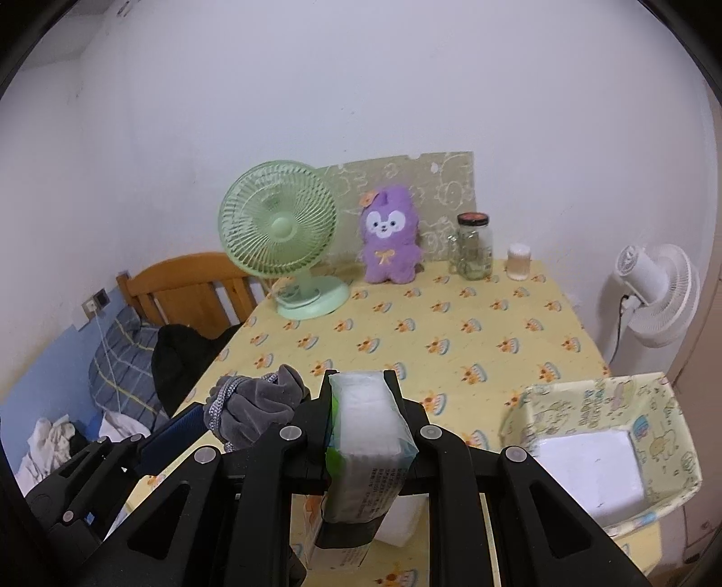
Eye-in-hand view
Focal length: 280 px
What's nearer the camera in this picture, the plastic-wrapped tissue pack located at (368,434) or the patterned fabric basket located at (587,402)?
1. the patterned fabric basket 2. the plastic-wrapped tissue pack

2

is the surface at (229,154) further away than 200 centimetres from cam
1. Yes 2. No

2

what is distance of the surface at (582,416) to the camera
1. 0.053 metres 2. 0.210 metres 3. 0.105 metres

2

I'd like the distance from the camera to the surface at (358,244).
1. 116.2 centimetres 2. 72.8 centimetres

2

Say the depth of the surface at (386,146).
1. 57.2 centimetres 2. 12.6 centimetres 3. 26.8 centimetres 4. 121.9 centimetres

1

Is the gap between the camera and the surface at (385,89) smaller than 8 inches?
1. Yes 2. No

2

